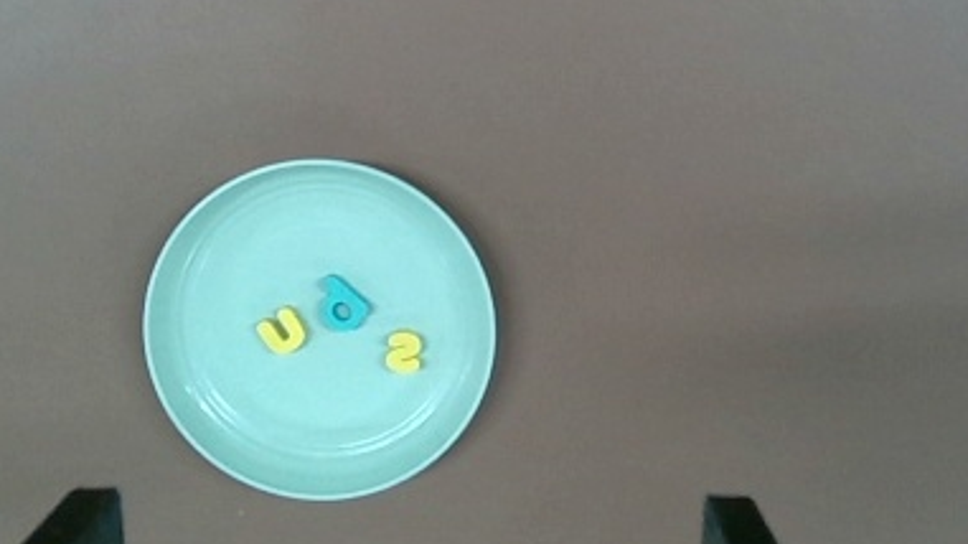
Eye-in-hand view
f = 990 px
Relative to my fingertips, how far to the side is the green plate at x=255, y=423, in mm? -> 122 mm to the left
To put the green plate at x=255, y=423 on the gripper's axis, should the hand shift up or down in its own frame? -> down
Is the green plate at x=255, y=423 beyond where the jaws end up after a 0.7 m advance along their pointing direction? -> nope
